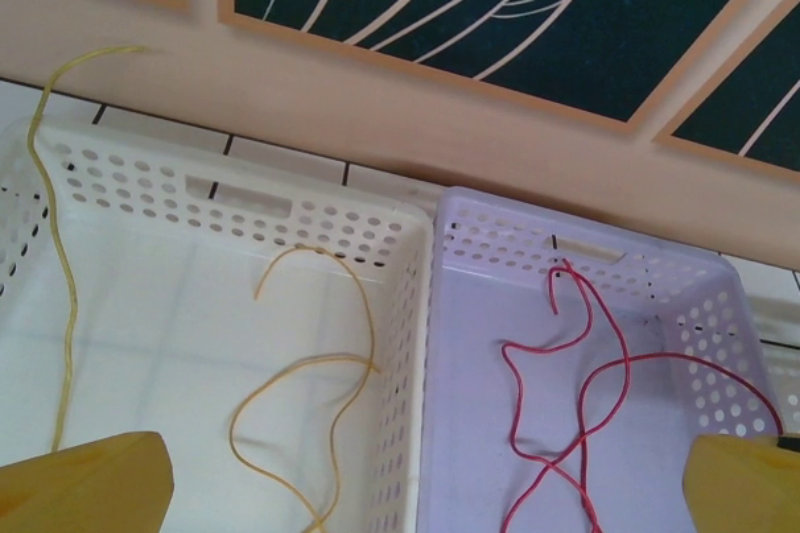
Q: Please report the distance between the fingertips and the white basket at pixel (398,232).
Options: 17.6cm | 7.6cm | 26.8cm | 11.6cm
A: 26.8cm
